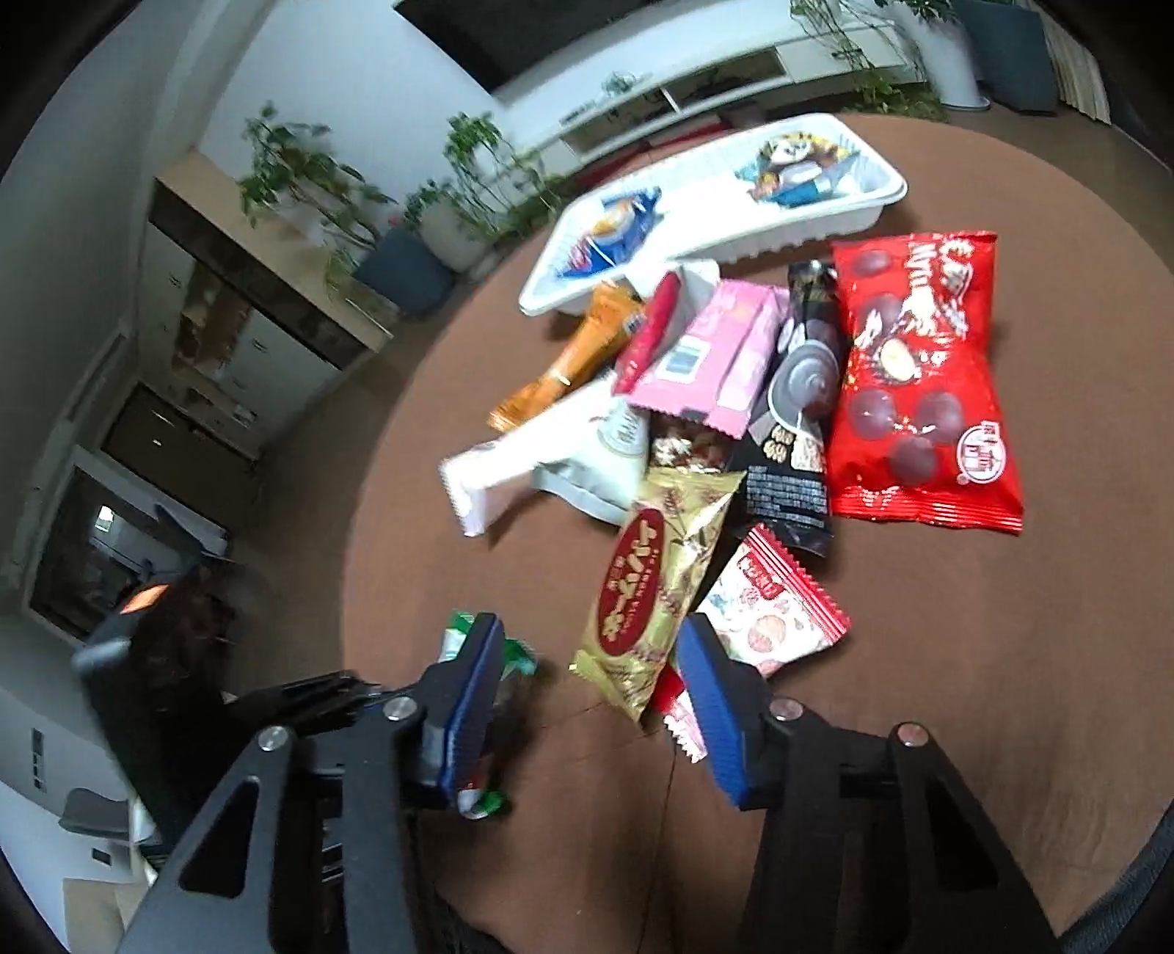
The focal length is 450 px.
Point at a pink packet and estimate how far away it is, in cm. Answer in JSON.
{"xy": [719, 352], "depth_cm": 15.2}
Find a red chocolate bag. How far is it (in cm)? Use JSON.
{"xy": [917, 381], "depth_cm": 10.6}
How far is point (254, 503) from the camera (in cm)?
329.9
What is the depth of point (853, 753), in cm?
6.1
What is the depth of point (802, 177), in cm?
19.1
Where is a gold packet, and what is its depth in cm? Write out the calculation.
Position in the image: (653, 587)
Opposite edges: (603, 694), (696, 472)
Size in pixels = √((696 - 603)² + (694 - 472)²) = 241 px
True size ≈ 8.1 cm
Distance = focal length · true size / size in pixels = 450 · 8.1 / 241 = 15.1 cm
